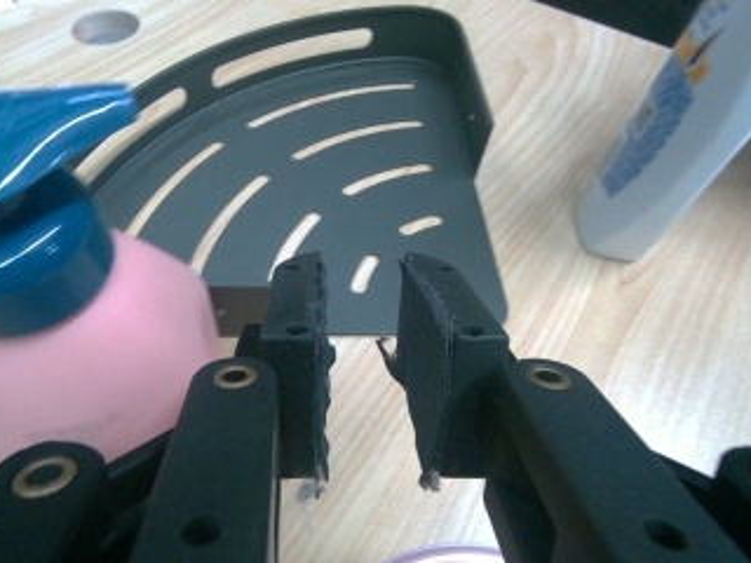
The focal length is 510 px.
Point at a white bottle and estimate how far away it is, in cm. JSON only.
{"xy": [693, 130], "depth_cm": 19.7}
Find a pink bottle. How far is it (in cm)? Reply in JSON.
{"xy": [69, 341], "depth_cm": 11.4}
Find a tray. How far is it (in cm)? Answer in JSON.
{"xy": [428, 71], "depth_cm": 35.1}
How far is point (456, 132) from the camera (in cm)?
31.6
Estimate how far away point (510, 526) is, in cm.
6.9
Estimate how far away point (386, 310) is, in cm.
24.1
